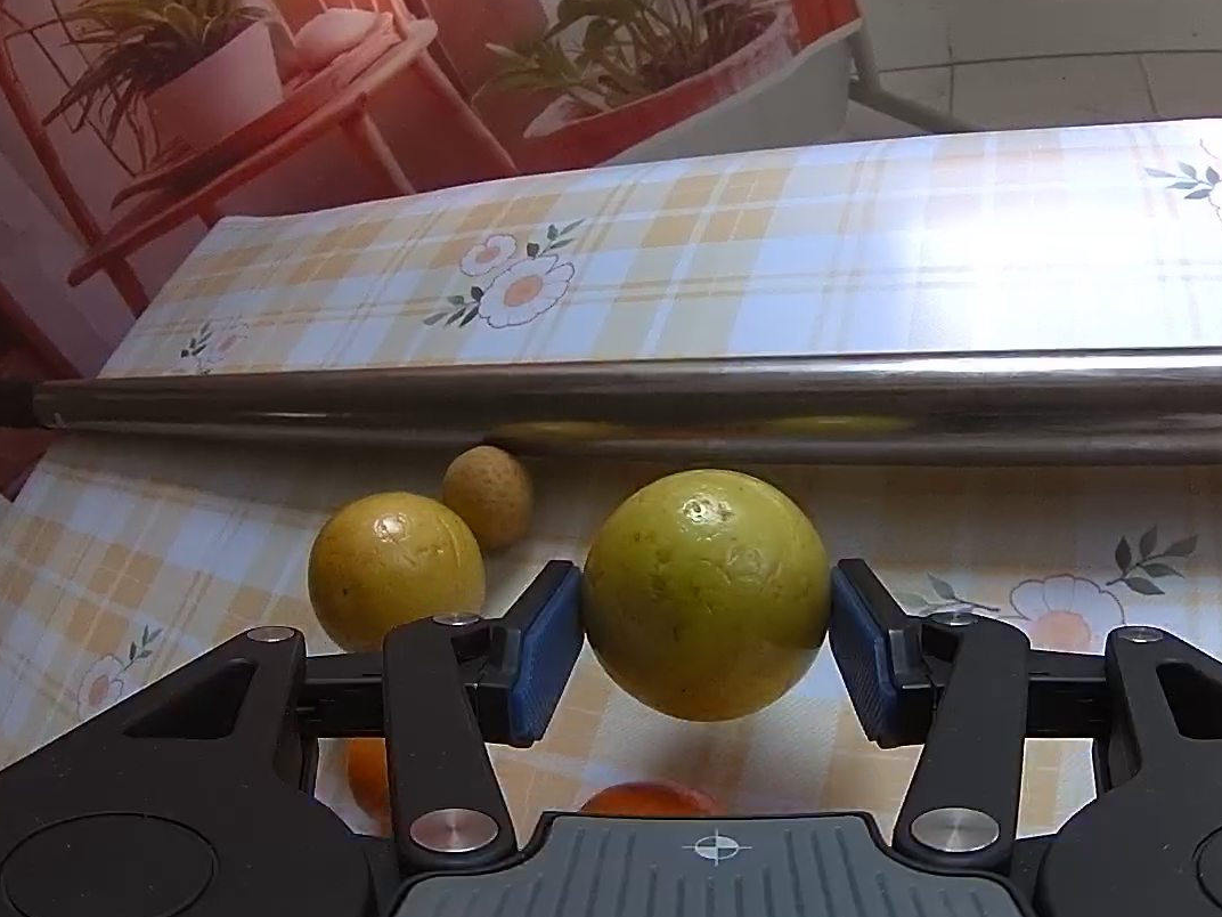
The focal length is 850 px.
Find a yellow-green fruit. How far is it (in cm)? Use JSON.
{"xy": [707, 594], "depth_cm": 12.4}
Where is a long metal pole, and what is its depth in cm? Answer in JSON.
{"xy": [861, 395], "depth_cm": 19.9}
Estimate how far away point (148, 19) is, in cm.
61.6
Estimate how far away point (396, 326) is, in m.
0.33
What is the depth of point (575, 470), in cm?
24.4
